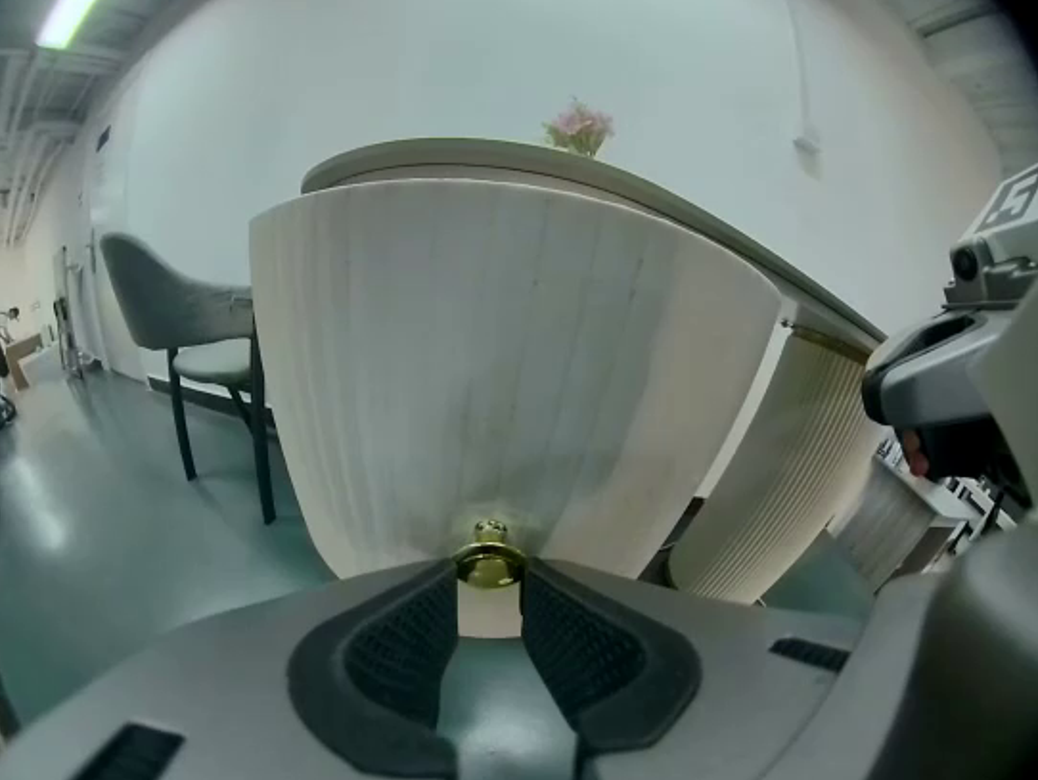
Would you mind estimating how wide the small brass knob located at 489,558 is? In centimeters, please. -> The small brass knob located at 489,558: about 2.4 centimeters.
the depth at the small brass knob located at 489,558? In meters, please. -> It's 0.099 meters away.
